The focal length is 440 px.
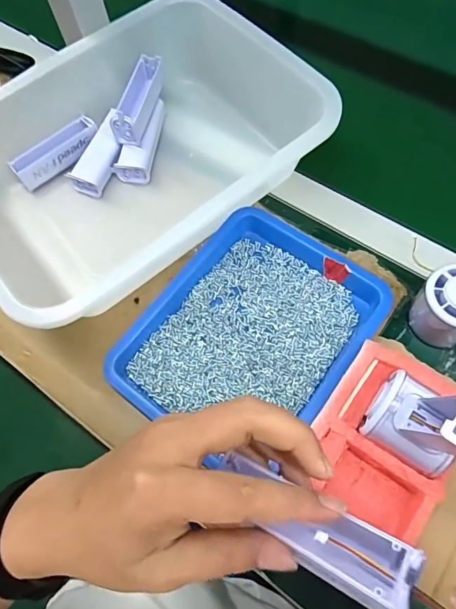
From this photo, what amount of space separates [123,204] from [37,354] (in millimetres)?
187

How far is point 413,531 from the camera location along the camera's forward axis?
0.297 meters

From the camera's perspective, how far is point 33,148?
474 mm

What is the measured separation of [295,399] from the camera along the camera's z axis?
0.368 m

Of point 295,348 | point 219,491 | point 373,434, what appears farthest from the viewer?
point 295,348

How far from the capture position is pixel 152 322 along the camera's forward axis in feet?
1.323

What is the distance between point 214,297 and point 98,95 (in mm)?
276

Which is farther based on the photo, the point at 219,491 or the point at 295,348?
the point at 295,348

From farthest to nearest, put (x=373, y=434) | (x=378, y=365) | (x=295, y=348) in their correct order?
1. (x=295, y=348)
2. (x=378, y=365)
3. (x=373, y=434)

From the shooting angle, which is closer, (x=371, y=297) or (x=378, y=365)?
(x=378, y=365)

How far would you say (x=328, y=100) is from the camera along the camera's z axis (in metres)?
0.405

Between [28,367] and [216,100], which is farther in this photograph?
[216,100]

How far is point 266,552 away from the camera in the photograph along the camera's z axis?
0.201 meters

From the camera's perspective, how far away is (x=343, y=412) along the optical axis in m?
0.334

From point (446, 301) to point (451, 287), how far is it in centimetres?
1.2

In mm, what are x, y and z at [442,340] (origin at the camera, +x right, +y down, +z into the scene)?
(189, 32, 387)

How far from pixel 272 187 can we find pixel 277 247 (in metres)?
0.074

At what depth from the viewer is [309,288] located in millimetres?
419

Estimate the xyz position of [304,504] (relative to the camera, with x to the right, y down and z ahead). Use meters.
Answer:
(0.033, 0.087, 0.190)

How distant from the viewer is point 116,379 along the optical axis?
15.20 inches

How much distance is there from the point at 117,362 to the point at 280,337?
148 mm

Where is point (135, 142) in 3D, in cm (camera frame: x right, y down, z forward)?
(-9.9, -17.4, 47.1)

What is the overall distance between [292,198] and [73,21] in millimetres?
288
